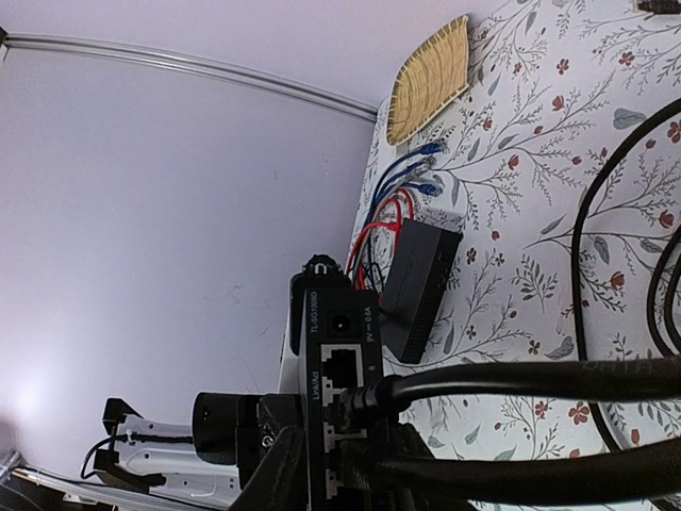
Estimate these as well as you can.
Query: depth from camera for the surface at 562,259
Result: The surface at 562,259 sits about 24.6 centimeters away.
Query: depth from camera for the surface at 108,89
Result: The surface at 108,89 sits about 61.5 centimeters away.
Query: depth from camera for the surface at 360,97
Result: The surface at 360,97 sits about 75.3 centimeters away.
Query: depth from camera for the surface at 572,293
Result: The surface at 572,293 sits about 22.5 centimeters away.
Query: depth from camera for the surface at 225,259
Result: The surface at 225,259 sits about 71.9 centimeters away.
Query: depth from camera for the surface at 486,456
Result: The surface at 486,456 sits about 26.5 centimeters away.
